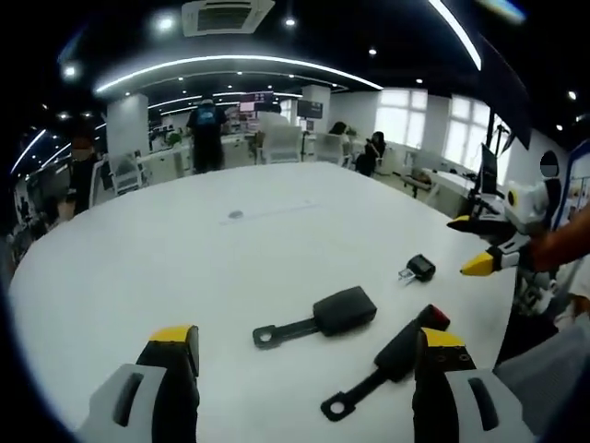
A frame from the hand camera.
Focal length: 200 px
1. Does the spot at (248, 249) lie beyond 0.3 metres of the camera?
yep
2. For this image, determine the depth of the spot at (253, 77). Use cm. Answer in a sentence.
From the viewpoint of this photo, the spot at (253, 77) is 408.3 centimetres away.
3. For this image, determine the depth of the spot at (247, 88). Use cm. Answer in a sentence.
From the lens, the spot at (247, 88) is about 456.0 centimetres away.
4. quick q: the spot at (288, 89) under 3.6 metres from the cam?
nope
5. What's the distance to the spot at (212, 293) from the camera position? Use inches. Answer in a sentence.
The distance from the camera to the spot at (212, 293) is 10.4 inches.
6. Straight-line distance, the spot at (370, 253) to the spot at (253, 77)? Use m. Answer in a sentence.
The segment joining the spot at (370, 253) and the spot at (253, 77) has a length of 6.156 metres.
